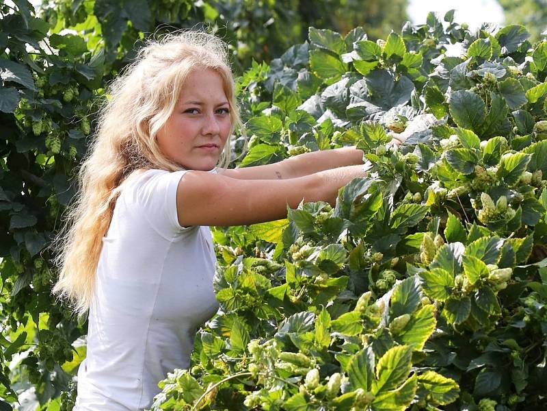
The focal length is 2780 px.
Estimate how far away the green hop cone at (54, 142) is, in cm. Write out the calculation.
Opposite edges: (53, 133), (53, 153)
Actual size ≈ 3.6 cm
Size in pixels = 153 − 133 = 20 px
Distance = focal length × actual size ÷ size in pixels = 2780 × 3.6 ÷ 20 = 500.4 cm
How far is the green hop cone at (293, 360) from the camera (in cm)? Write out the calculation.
Opposite edges: (280, 353), (310, 364)
Actual size ≈ 4.8 cm
Size in pixels = √((310 − 280)² + (364 − 353)²) = 32 px
Distance = focal length × actual size ÷ size in pixels = 2780 × 4.8 ÷ 32 = 417.0 cm
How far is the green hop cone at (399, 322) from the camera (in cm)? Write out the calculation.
Opposite edges: (408, 314), (391, 333)
Actual size ≈ 3.9 cm
Size in pixels = √((408 − 391)² + (333 − 314)²) = 25 px
Distance = focal length × actual size ÷ size in pixels = 2780 × 3.9 ÷ 25 = 433.7 cm
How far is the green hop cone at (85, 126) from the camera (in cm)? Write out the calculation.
Opposite edges: (85, 116), (86, 135)
Actual size ≈ 3.4 cm
Size in pixels = √((86 − 85)² + (135 − 116)²) = 19 px
Distance = focal length × actual size ÷ size in pixels = 2780 × 3.4 ÷ 19 = 497.5 cm
